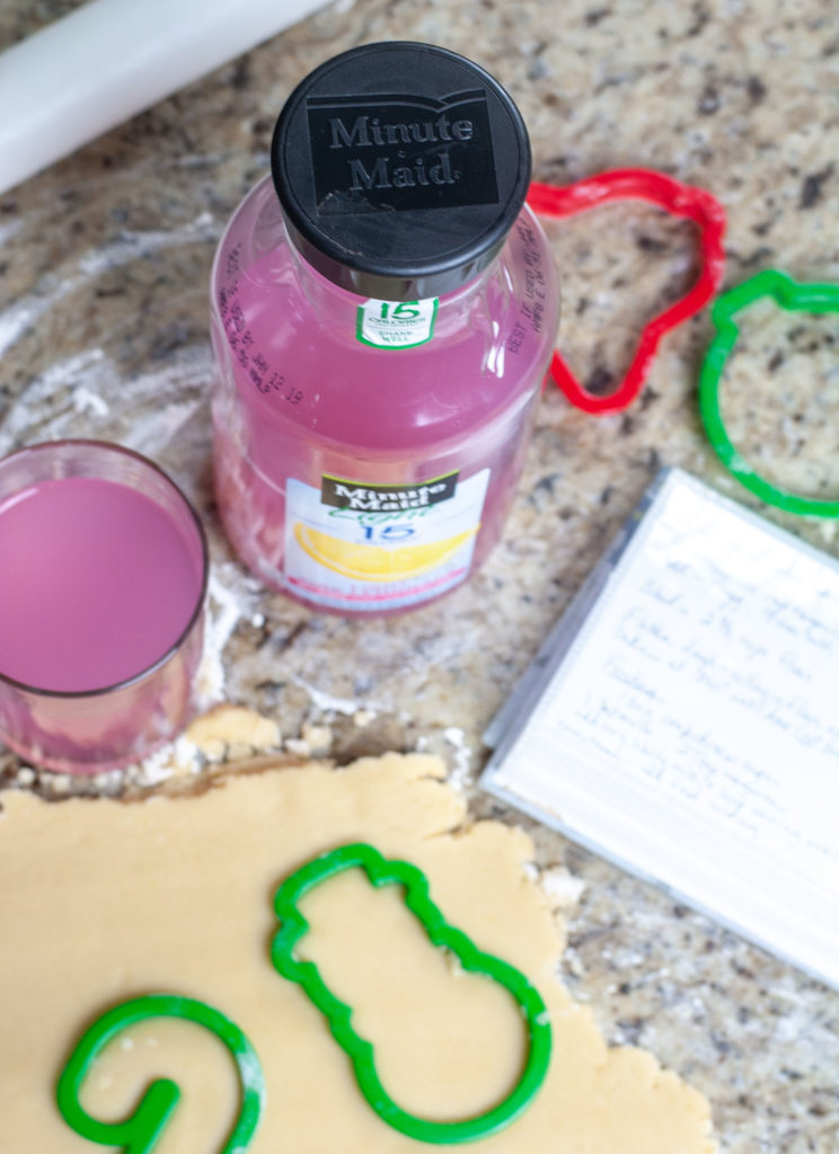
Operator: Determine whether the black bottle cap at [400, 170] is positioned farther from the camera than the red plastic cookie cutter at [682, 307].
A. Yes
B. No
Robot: B
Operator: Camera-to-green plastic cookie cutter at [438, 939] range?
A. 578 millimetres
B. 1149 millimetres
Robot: A
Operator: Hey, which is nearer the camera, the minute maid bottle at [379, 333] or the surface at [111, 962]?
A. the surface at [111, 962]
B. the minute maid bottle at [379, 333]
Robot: B
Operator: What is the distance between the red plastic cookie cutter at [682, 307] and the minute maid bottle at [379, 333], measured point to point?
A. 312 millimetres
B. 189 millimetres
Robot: B
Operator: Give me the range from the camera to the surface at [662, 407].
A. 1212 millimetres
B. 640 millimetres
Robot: B
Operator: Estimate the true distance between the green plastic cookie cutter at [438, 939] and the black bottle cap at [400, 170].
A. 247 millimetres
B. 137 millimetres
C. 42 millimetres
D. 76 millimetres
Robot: A
